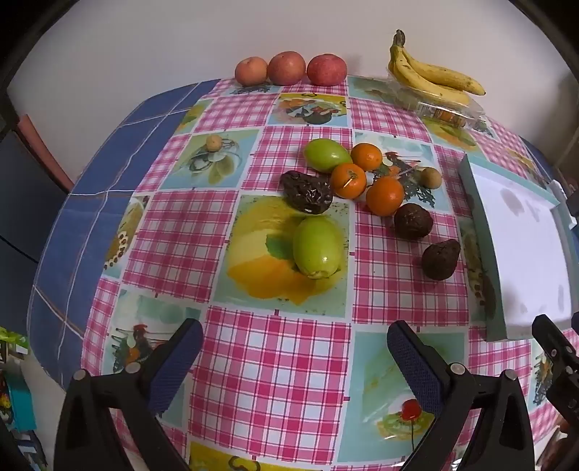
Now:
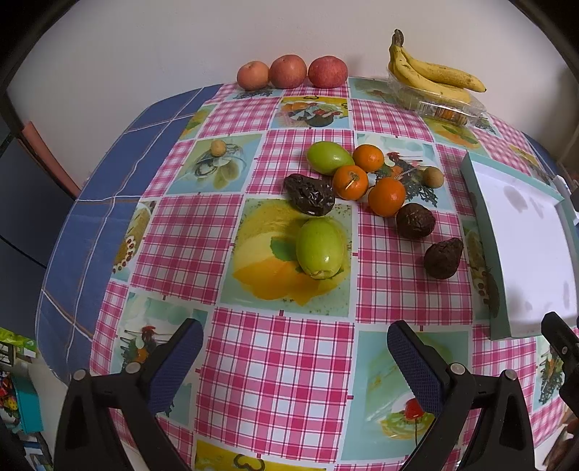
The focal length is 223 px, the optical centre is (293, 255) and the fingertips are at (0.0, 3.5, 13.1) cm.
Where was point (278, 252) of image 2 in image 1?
[274, 250]
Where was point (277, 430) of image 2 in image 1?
[272, 431]
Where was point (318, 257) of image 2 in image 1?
[315, 257]
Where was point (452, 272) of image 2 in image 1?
[450, 273]
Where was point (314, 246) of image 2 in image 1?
[311, 245]
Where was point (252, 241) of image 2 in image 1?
[247, 238]
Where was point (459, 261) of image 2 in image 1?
[456, 262]
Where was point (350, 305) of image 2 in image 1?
[346, 305]
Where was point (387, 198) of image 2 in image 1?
[385, 198]
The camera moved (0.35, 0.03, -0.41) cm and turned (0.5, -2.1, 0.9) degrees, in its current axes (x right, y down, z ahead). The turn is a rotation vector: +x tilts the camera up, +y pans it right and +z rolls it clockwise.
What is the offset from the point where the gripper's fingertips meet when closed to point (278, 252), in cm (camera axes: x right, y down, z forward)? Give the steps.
Match in image 1: (274, 250)
Lens distortion: small
With the camera's turn undone = (274, 250) rotated by (-0.5, 2.1, -0.9) degrees = (282, 252)
Shift in x = 282 - 278 = 4 px, too small to triangulate
Estimated depth ≈ 20.5 cm
Right of the camera = (x - centre x) * depth / focal length = (278 - 293) * 20.5 / 223 = -1.4 cm
Down from the camera = (y - centre y) * depth / focal length = (252 - 255) * 20.5 / 223 = -0.3 cm
Offset = (right, down, depth) - fingertips = (-1.4, -0.3, 20.5) - (0.0, 3.5, 13.1) = (-1.4, -3.8, 7.4) cm
Between the fingers? no
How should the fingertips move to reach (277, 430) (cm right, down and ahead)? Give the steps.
Match in image 1: (272, 431)
Lens distortion: too large to triangulate
Estimated depth ≈ 13.6 cm
Right of the camera ≈ -1.3 cm
Down from the camera ≈ 13.9 cm
Offset = (right, down, depth) - fingertips = (-1.3, 13.9, 13.6) - (0.0, 3.5, 13.1) = (-1.3, 10.4, 0.5) cm
Between the fingers? no
